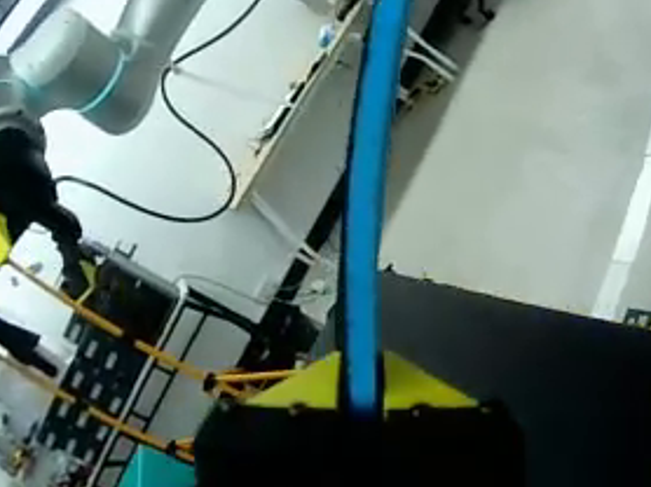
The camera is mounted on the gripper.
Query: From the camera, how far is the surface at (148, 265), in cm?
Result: It's 294.1cm away.
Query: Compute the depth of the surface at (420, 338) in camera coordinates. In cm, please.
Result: Roughly 50.5cm.
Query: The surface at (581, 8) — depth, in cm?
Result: The camera is 187.0cm from the surface at (581, 8).
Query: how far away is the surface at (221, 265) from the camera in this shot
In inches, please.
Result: That's 122.1in.
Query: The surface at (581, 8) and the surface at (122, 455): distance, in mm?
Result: They're about 3710mm apart.
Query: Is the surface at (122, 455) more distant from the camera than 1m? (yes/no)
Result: yes
